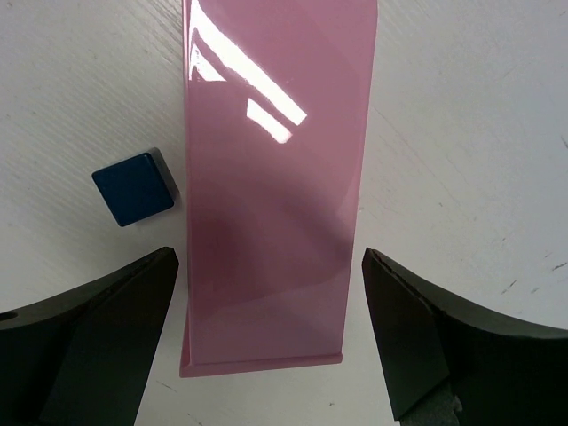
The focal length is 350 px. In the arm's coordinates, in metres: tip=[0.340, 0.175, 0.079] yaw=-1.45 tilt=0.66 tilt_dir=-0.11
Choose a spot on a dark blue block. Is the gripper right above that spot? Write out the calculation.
Dark blue block: at (133, 186)
Spot straight below the gripper: (269, 256)
Gap right in the image ≈ -0.061 m
Gap up in the image ≈ 0.026 m
Image right, in the arm's axes = (cos(yaw), sin(yaw)) = (cos(-1.45), sin(-1.45)) = (0.121, -0.993)
Image up, in the arm's axes = (-sin(yaw), cos(yaw)) = (0.993, 0.121)
Move = gap right × image right + gap up × image up = -0.061 × (0.121, -0.993) + 0.026 × (0.993, 0.121) = (0.018, 0.064) m
Target = tip + move = (0.340, 0.175) + (0.018, 0.064) = (0.358, 0.239) m
Length of the move = √(0.018² + 0.064²) = 0.066 m
Lined up (within 0.02 m)? 0.066 ≥ 0.02, so no
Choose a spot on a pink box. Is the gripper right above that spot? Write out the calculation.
Pink box: at (277, 70)
Spot straight below the gripper: (269, 256)
Gap right in the image ≈ 0.003 m
Gap up in the image ≈ 0.074 m
Image right, in the arm's axes = (cos(yaw), sin(yaw)) = (cos(-1.45), sin(-1.45)) = (0.121, -0.993)
Image up, in the arm's axes = (-sin(yaw), cos(yaw)) = (0.993, 0.121)
Move = gap right × image right + gap up × image up = 0.003 × (0.121, -0.993) + 0.074 × (0.993, 0.121) = (0.074, 0.006) m
Target = tip + move = (0.340, 0.175) + (0.074, 0.006) = (0.414, 0.181) m
Length of the move = √(0.074² + 0.006²) = 0.074 m
Lined up (within 0.02 m)? 0.074 ≥ 0.02, so no
